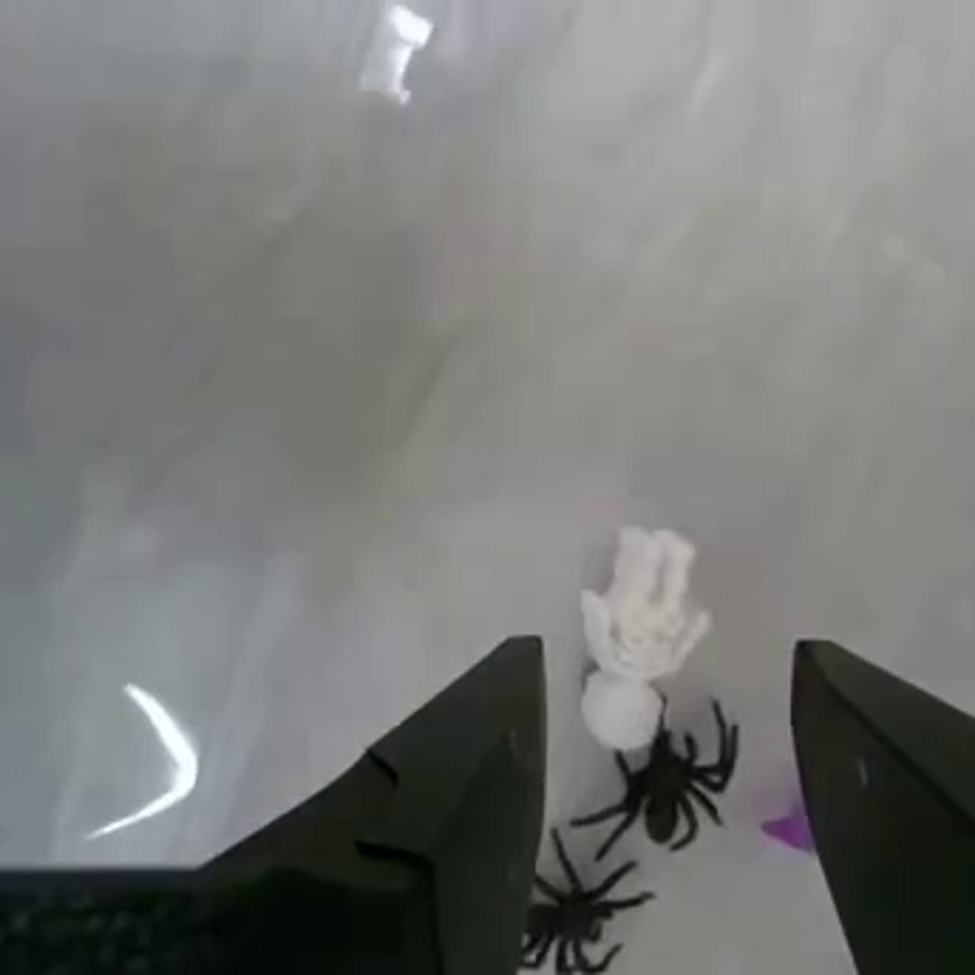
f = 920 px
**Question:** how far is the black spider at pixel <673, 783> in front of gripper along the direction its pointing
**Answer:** 0.043 metres

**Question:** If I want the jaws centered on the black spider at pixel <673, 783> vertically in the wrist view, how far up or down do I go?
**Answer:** 0.046 metres down

